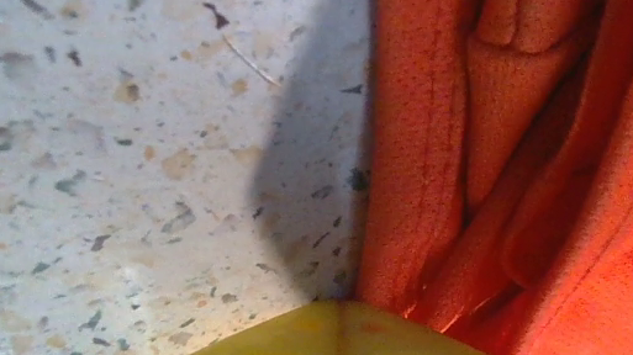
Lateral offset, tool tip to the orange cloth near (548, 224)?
0.04 meters right to line up with the orange cloth near (548, 224).
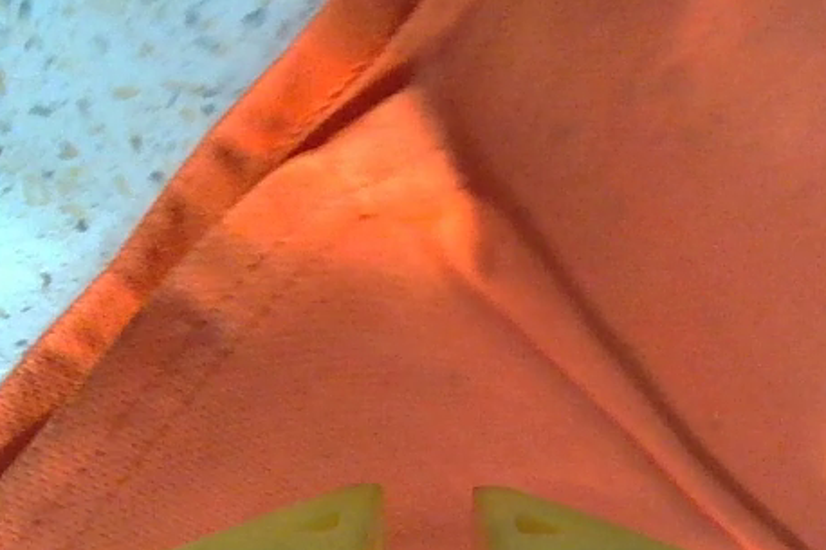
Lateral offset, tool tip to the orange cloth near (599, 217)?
0.04 meters right to line up with the orange cloth near (599, 217).
